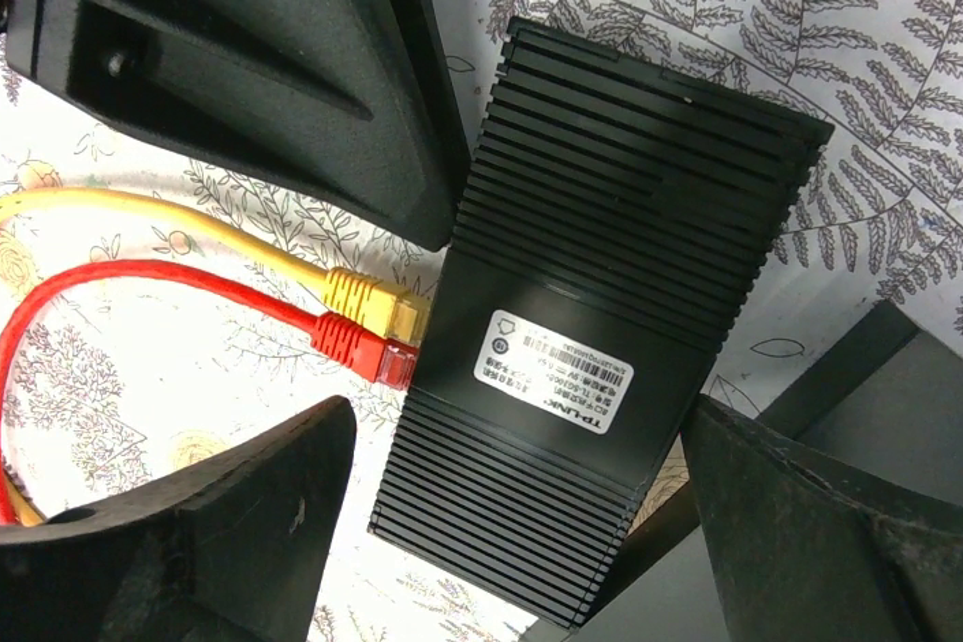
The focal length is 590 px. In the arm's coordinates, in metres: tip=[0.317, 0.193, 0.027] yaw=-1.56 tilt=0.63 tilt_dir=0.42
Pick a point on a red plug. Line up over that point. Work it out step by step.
Red plug: pixel (380, 358)
Spot straight below the gripper: (517, 407)
Error right in the picture: about -0.041 m
Error up in the picture: about 0.007 m
Picture right, in the arm's axes = (cos(yaw), sin(yaw)) = (cos(-1.56), sin(-1.56)) = (0.011, -1.000)
Picture up, in the arm's axes = (-sin(yaw), cos(yaw)) = (1.000, 0.011)
Move = error right * picture right + error up * picture up = -0.041 * (0.011, -1.000) + 0.007 * (1.000, 0.011) = (0.007, 0.041) m
Target = tip + move = (0.317, 0.193) + (0.007, 0.041) = (0.324, 0.234) m
Distance to move = sqrt(0.007^2 + 0.041^2) = 0.042 m
Already lined up (within 0.02 m)? 0.042 >= 0.02, so no
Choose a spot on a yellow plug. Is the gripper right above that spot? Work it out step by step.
Yellow plug: pixel (368, 299)
Spot straight below the gripper: (517, 407)
Error right in the picture: about -0.045 m
Error up in the picture: about 0.023 m
Picture right, in the arm's axes = (cos(yaw), sin(yaw)) = (cos(-1.56), sin(-1.56)) = (0.011, -1.000)
Picture up, in the arm's axes = (-sin(yaw), cos(yaw)) = (1.000, 0.011)
Move = error right * picture right + error up * picture up = -0.045 * (0.011, -1.000) + 0.023 * (1.000, 0.011) = (0.023, 0.045) m
Target = tip + move = (0.317, 0.193) + (0.023, 0.045) = (0.340, 0.238) m
Distance to move = sqrt(0.023^2 + 0.045^2) = 0.051 m
Lined up (within 0.02 m)? 0.051 >= 0.02, so no
